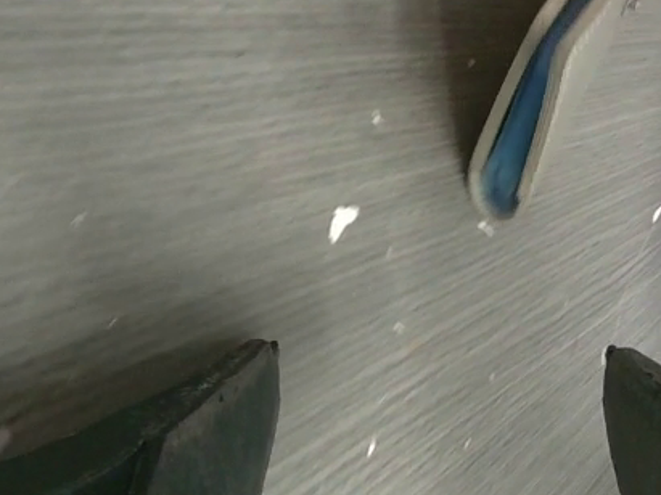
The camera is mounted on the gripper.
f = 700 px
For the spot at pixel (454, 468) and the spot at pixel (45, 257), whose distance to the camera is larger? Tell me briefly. The spot at pixel (454, 468) is more distant.
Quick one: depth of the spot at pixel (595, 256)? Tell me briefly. About 28.0 centimeters.
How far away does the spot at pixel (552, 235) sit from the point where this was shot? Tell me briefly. The camera is 24.8 centimeters from the spot at pixel (552, 235).
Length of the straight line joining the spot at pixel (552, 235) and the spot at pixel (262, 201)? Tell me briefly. Roughly 13.6 centimeters.
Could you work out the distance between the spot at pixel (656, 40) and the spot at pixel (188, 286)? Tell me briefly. Around 26.1 centimeters, point to point.
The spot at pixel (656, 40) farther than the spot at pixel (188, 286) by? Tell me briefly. The spot at pixel (656, 40) sits 16.3 centimeters further back.
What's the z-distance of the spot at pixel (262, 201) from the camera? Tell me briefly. 15.2 centimeters from the camera.
